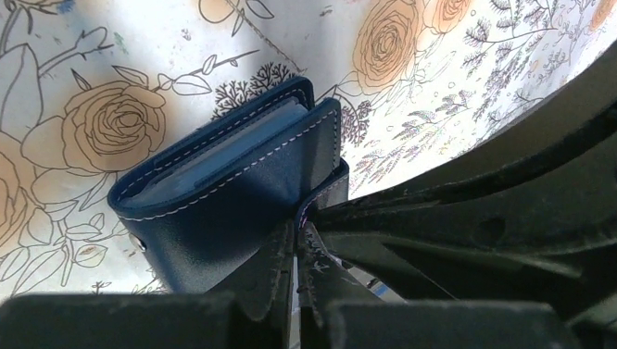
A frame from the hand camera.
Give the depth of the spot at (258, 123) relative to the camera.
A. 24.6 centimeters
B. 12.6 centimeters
B
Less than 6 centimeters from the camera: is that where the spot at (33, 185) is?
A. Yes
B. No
B
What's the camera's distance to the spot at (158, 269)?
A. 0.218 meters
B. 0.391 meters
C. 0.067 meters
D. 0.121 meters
D
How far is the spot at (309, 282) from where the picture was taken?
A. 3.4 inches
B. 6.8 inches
A
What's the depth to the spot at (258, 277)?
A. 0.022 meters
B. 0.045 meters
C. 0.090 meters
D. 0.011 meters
C
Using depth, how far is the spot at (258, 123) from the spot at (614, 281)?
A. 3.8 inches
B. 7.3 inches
A
